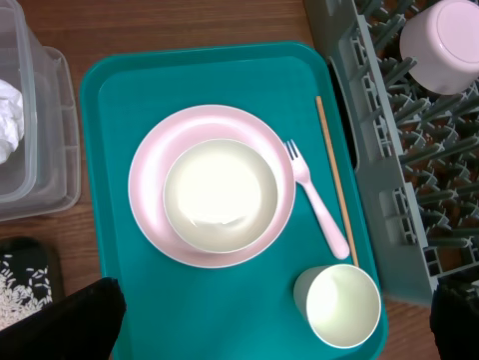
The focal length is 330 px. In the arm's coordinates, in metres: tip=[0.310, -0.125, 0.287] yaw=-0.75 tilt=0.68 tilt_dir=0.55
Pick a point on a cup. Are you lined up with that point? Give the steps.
Cup: pixel (338, 300)
Where the gripper would land if it went straight down: (222, 257)
Gap right in the image ≈ 0.130 m
Gap up in the image ≈ -0.046 m
Image right, in the arm's axes = (cos(yaw), sin(yaw)) = (cos(-0.75), sin(-0.75)) = (0.732, -0.682)
Image up, in the arm's axes = (-sin(yaw), cos(yaw)) = (0.682, 0.732)
Move = gap right × image right + gap up × image up = 0.130 × (0.732, -0.682) + (-0.046) × (0.682, 0.732) = (0.064, -0.122) m
Goal = tip + move = (0.310, -0.125) + (0.064, -0.122) = (0.374, -0.247) m
Length of the move = √(0.064² + (-0.122)²) = 0.138 m
Lined up (within 0.02 m)? 0.138 ≥ 0.02, so no
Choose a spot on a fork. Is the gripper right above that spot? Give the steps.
Fork: pixel (333, 235)
Where the gripper would land if it went straight down: (222, 257)
Gap right in the image ≈ 0.134 m
Gap up in the image ≈ 0.026 m
Image right, in the arm's axes = (cos(yaw), sin(yaw)) = (cos(-0.75), sin(-0.75)) = (0.732, -0.682)
Image up, in the arm's axes = (-sin(yaw), cos(yaw)) = (0.682, 0.732)
Move = gap right × image right + gap up × image up = 0.134 × (0.732, -0.682) + 0.026 × (0.682, 0.732) = (0.116, -0.072) m
Goal = tip + move = (0.310, -0.125) + (0.116, -0.072) = (0.426, -0.197) m
Length of the move = √(0.116² + (-0.072)²) = 0.137 m
Lined up (within 0.02 m)? 0.137 ≥ 0.02, so no
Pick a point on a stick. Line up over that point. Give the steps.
Stick: pixel (318, 99)
Where the gripper would land if it went straight down: (222, 257)
Gap right in the image ≈ 0.118 m
Gap up in the image ≈ 0.204 m
Image right, in the arm's axes = (cos(yaw), sin(yaw)) = (cos(-0.75), sin(-0.75)) = (0.732, -0.682)
Image up, in the arm's axes = (-sin(yaw), cos(yaw)) = (0.682, 0.732)
Move = gap right × image right + gap up × image up = 0.118 × (0.732, -0.682) + 0.204 × (0.682, 0.732) = (0.226, 0.069) m
Goal = tip + move = (0.310, -0.125) + (0.226, 0.069) = (0.536, -0.056) m
Length of the move = √(0.226² + 0.069²) = 0.236 m
Lined up already (within 0.02 m)? 0.236 ≥ 0.02, so no
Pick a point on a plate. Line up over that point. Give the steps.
Plate: pixel (205, 123)
Where the gripper would land if it went straight down: (222, 257)
Gap right in the image ≈ -0.027 m
Gap up in the image ≈ 0.155 m
Image right, in the arm's axes = (cos(yaw), sin(yaw)) = (cos(-0.75), sin(-0.75)) = (0.732, -0.682)
Image up, in the arm's axes = (-sin(yaw), cos(yaw)) = (0.682, 0.732)
Move = gap right × image right + gap up × image up = -0.027 × (0.732, -0.682) + 0.155 × (0.682, 0.732) = (0.086, 0.132) m
Goal = tip + move = (0.310, -0.125) + (0.086, 0.132) = (0.396, 0.007) m
Length of the move = √(0.086² + 0.132²) = 0.158 m
Lined up already (within 0.02 m)? 0.158 ≥ 0.02, so no
